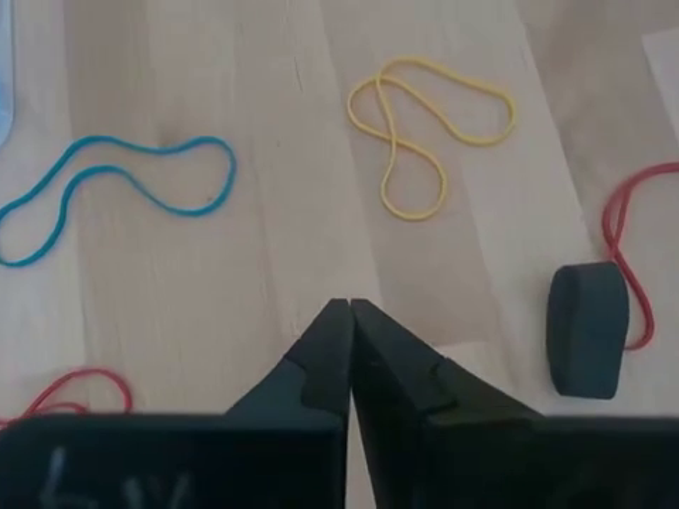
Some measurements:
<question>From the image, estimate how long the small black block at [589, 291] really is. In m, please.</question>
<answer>0.050 meters</answer>
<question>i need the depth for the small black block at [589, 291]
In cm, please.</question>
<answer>17.0 centimeters</answer>
